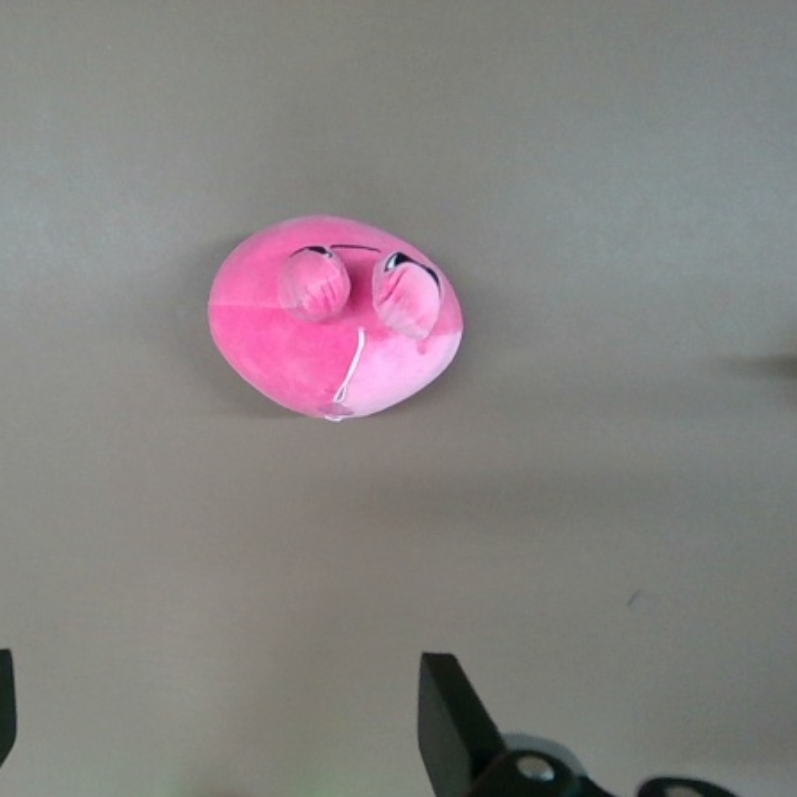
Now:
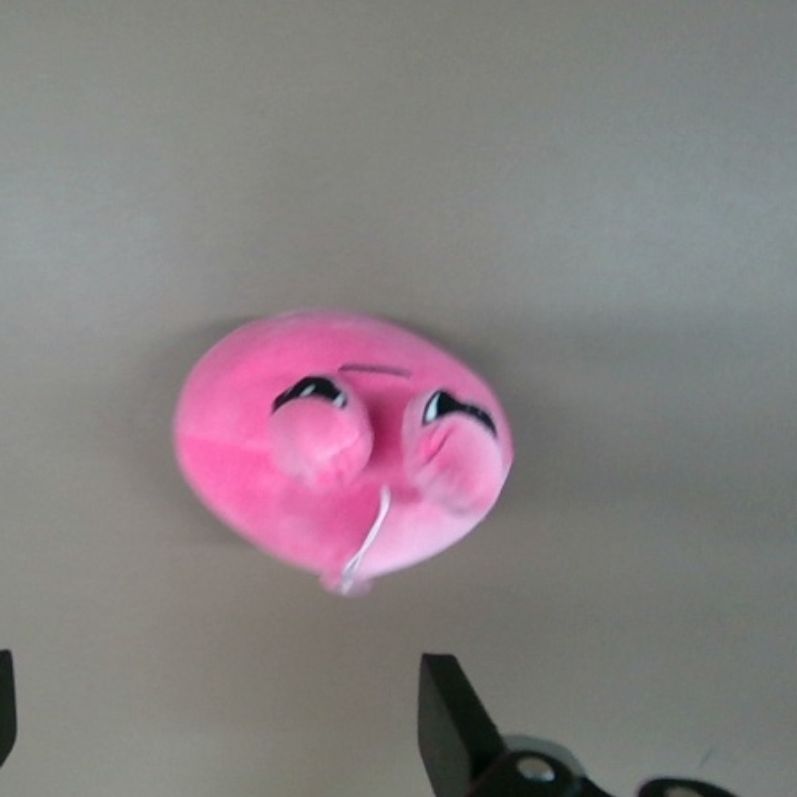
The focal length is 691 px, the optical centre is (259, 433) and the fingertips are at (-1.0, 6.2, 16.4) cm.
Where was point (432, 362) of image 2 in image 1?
[398, 245]
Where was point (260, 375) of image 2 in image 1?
[273, 253]
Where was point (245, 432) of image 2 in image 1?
[262, 295]
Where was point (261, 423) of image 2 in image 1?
[274, 286]
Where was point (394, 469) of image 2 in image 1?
[368, 315]
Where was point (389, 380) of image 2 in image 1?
[365, 253]
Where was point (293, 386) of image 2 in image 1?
[295, 250]
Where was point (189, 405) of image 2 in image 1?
[220, 283]
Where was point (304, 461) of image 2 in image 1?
[302, 292]
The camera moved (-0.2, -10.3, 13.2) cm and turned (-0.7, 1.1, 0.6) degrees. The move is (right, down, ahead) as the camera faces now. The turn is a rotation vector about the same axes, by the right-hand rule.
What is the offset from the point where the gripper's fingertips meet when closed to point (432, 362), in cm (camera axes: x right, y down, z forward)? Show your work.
Same point in image 1: (398, 245)
Lens distortion: small
Without the rotation = (398, 245) rotated by (0.7, -1.1, -0.6) degrees = (383, 235)
Shift in y = 235 − 362 = -127 px
Pixels from centre = 235 − 433 = -198 px
Depth = (focal length × move down − pixels from centre × move ahead) ÷ shift = (691 × (-10.3) − (-198) × 13.2) ÷ (-127) = (-7117.3 − (-2613.6)) ÷ (-127) = -4503.7 ÷ (-127) = 35.5 cm
Right of the camera = (x − centre x) × depth ÷ focal length = (432 − 259) × 35.5 ÷ 691 = 8.9 cm
Down from the camera = (y − centre y) × depth ÷ focal length = (362 − 433) × 35.5 ÷ 691 = -3.6 cm
Offset = (right, down, depth) − fingertips = (8.9, -3.6, 35.5) − (-1.0, 6.2, 16.4) = (9.9, -9.8, 19.1) cm
Between the fingers? no
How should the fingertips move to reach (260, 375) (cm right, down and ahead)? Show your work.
Same point in image 1: (273, 253)
Lens distortion: small
Without the rotation = (273, 253) rotated by (0.7, -1.1, -0.6) degrees = (258, 244)
Shift in y = 244 − 375 = -131 px
Pixels from centre = 244 − 433 = -189 px
Depth = (focal length × move down − pixels from centre × move ahead) ÷ shift = (691 × (-10.3) − (-189) × 13.2) ÷ (-131) = (-7117.3 − (-2494.8)) ÷ (-131) = -4622.5 ÷ (-131) = 35.3 cm
Right of the camera = (x − centre x) × depth ÷ focal length = (260 − 259) × 35.3 ÷ 691 = 0.1 cm
Down from the camera = (y − centre y) × depth ÷ focal length = (375 − 433) × 35.3 ÷ 691 = -3.0 cm
Offset = (right, down, depth) − fingertips = (0.1, -3.0, 35.3) − (-1.0, 6.2, 16.4) = (1.1, -9.2, 18.9) cm
Between the fingers? no
